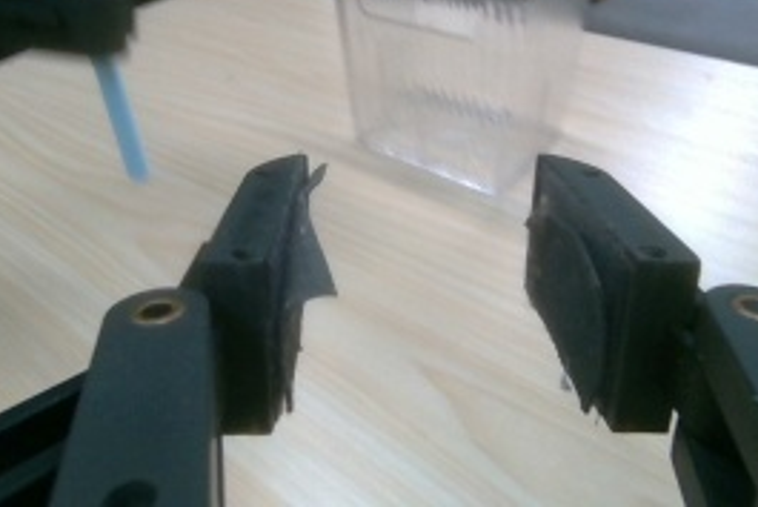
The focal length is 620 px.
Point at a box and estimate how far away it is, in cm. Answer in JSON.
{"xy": [467, 38], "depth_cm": 28.4}
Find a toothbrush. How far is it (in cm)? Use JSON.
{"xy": [121, 121], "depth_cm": 21.0}
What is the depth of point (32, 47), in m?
0.19
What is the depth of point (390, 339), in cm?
25.2
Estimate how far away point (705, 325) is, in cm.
6.5
